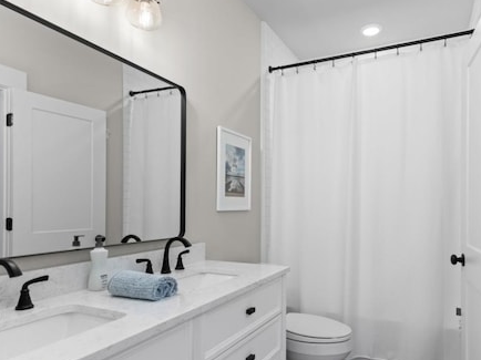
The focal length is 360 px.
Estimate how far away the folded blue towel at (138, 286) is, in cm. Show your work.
Edges: (107, 282), (177, 290)
Physical size ~ 22.9 cm
Size in pixels = sqrt((177 - 107)**2 + (290 - 282)**2) = 70 px
Depth = focal length * physical size / size in pixels = 360 * 22.9 / 70 = 117.8 cm
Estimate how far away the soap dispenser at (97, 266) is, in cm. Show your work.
Edges: (101, 235), (96, 291)
Physical size ~ 20.5 cm
Size in pixels = sqrt((101 - 96)**2 + (291 - 235)**2) = 56 px
Depth = focal length * physical size / size in pixels = 360 * 20.5 / 56 = 131.8 cm
